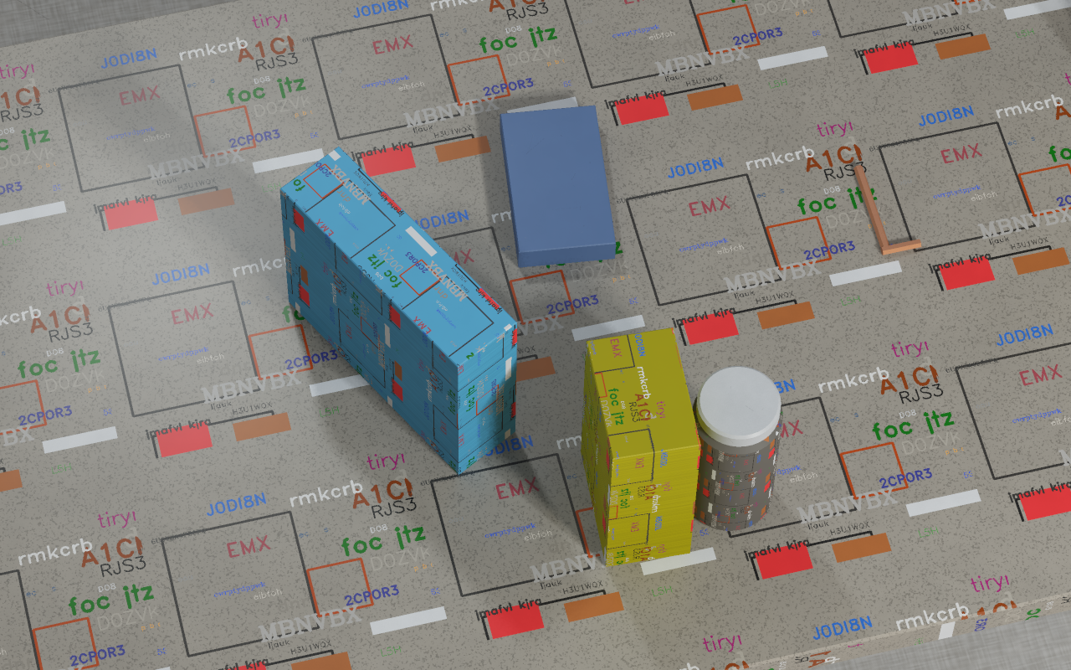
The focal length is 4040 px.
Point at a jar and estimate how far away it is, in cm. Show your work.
Pixel: (736, 446)
Opposite edges: (700, 448), (778, 448)
Apparent span = 778 - 700 = 78 px
Actual span: about 5.7 cm
Depth = focal length * actual span / apparent span = 4040 * 5.7 / 78 = 295.2 cm
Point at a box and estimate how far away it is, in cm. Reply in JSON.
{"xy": [639, 446], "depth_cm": 285.6}
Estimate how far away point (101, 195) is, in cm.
315.4
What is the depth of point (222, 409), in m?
3.061
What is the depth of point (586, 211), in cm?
312.5
